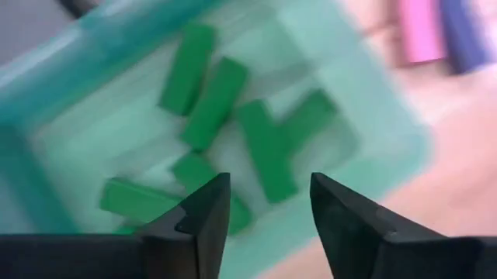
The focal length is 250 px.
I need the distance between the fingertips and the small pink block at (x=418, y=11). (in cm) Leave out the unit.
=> 19.2
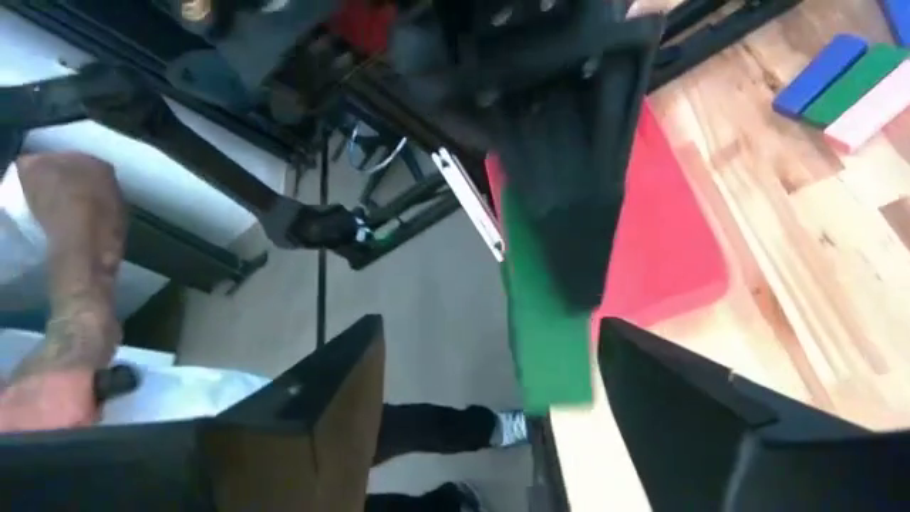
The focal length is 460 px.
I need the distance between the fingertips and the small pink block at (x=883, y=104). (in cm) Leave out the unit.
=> 43.5
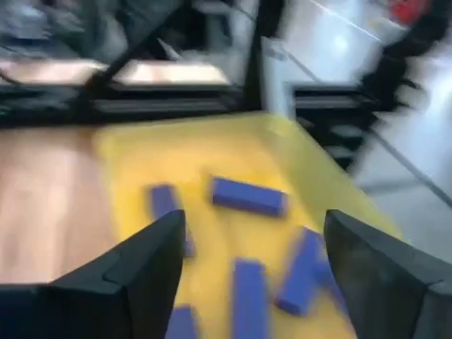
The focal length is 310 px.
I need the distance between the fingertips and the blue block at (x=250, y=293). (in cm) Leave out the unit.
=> 13.2
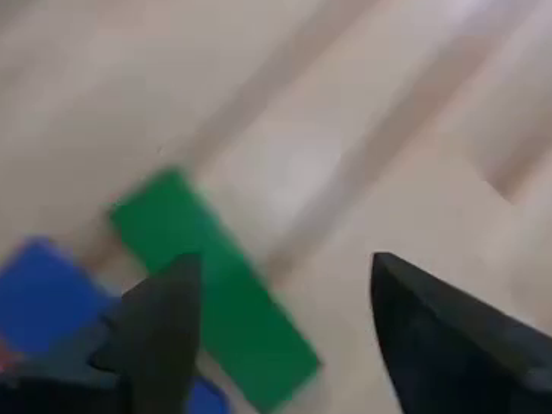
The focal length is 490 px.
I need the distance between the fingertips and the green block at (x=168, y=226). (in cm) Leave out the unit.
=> 4.3
